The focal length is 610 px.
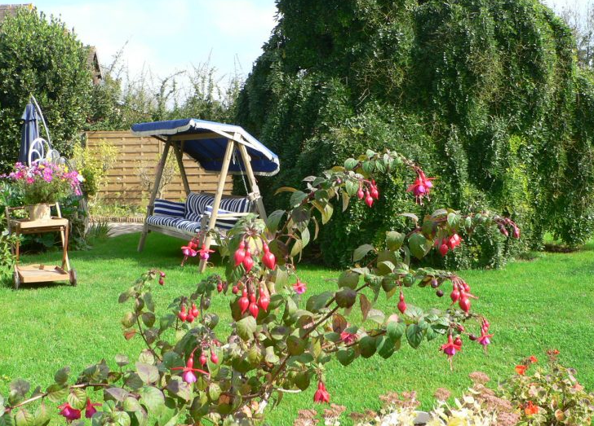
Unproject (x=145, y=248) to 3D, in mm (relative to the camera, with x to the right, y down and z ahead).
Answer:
(-2506, 594, 10146)

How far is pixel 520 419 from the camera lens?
2948 millimetres

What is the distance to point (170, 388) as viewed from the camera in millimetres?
1726

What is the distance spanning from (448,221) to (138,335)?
3929 mm

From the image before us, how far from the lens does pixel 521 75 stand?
8502 millimetres

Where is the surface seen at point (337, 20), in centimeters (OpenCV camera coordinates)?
(58, -274, 868)

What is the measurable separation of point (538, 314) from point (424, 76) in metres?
3.86

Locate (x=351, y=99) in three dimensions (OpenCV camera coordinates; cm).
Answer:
(76, -158, 850)

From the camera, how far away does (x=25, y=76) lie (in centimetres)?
1298

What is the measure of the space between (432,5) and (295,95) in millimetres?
2249

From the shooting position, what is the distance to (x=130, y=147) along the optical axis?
16.6 m

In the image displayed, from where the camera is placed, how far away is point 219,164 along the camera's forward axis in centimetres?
1028

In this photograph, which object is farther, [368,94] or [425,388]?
[368,94]

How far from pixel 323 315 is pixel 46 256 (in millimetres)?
8226

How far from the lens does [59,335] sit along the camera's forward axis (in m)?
5.05

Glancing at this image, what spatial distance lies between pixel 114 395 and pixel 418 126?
23.5 feet

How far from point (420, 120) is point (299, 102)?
1.71 metres

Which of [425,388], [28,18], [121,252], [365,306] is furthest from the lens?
[28,18]

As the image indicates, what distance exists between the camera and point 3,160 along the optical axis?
13.1 m

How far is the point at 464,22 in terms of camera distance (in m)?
7.99

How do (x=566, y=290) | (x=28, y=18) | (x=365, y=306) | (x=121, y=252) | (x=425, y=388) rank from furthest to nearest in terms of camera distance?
(x=28, y=18)
(x=121, y=252)
(x=566, y=290)
(x=425, y=388)
(x=365, y=306)

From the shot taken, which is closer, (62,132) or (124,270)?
(124,270)
